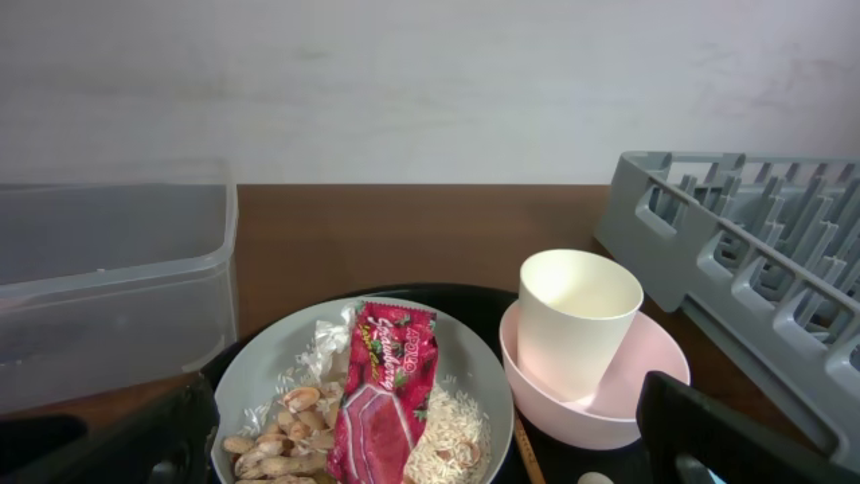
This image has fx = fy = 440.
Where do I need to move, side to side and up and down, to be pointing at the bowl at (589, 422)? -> 8.9 cm to the right / 12.6 cm down
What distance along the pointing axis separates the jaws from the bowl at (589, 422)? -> approx. 10.4 cm
